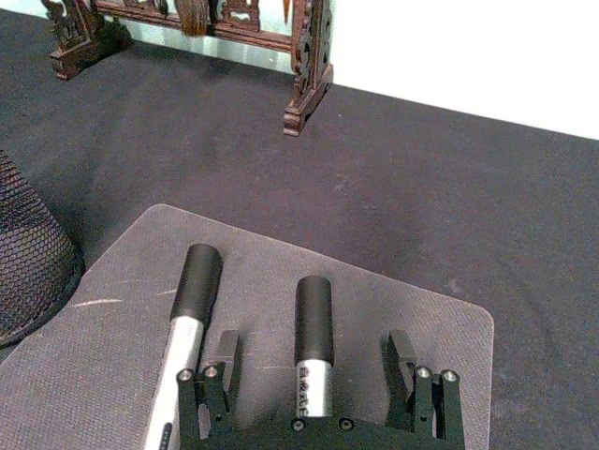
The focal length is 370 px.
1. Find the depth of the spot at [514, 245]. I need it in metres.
Maybe 0.239 metres.
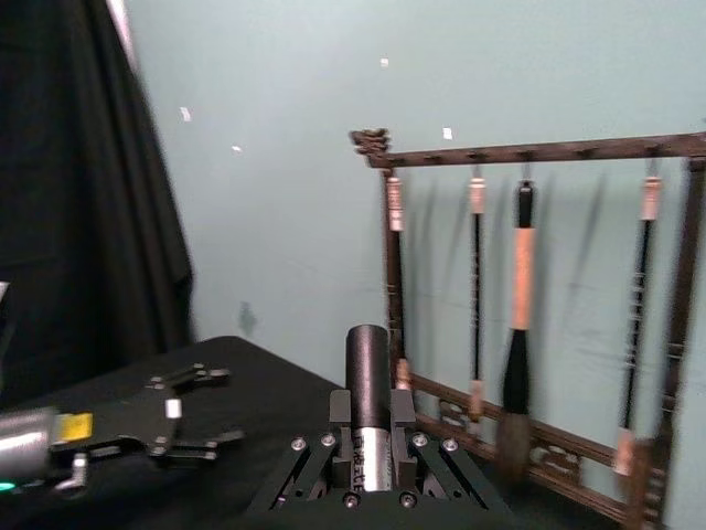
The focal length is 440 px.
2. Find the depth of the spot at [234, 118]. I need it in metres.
Maybe 0.726 metres.
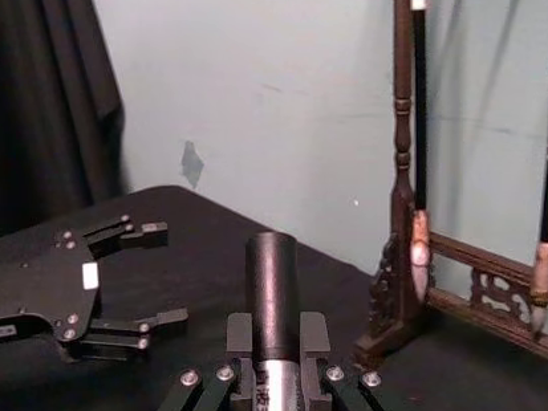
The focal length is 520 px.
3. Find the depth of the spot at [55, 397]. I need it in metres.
Maybe 0.430 metres.
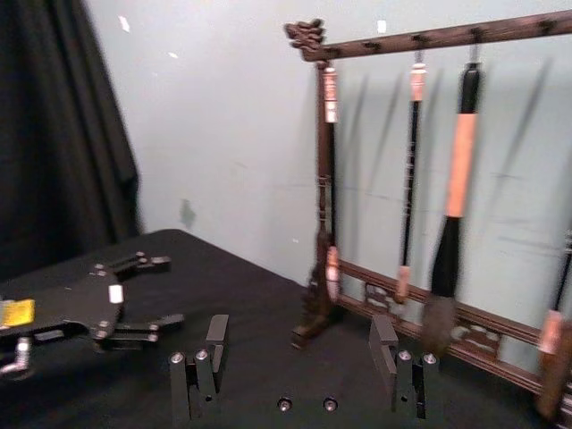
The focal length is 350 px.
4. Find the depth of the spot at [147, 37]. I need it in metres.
Maybe 0.685 metres.
